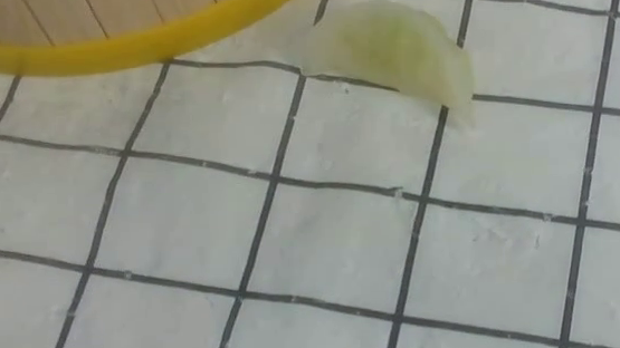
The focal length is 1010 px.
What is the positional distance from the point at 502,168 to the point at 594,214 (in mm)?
33

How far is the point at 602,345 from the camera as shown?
0.935 feet

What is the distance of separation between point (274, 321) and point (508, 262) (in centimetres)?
7.4

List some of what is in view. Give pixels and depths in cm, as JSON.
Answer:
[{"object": "green dumpling", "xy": [396, 52], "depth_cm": 33.8}]

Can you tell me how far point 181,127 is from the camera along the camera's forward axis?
13.83 inches

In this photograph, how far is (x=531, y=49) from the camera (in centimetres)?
34.5

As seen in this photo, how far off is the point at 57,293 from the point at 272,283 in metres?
0.068

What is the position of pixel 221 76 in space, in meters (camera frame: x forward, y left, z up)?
(0.360, 0.030, 0.033)

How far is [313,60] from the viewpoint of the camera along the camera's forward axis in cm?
35.6

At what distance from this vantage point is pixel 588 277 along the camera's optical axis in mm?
297

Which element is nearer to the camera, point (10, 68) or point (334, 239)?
point (334, 239)

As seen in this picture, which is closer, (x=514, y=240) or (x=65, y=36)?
(x=514, y=240)

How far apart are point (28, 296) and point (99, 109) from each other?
0.072 meters

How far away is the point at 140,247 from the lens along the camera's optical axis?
330 mm

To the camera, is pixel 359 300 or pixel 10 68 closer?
pixel 359 300

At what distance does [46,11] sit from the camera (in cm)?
34.4

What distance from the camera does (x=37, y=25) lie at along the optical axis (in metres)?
0.350

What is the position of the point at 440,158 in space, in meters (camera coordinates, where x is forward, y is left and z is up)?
(0.328, -0.042, 0.005)
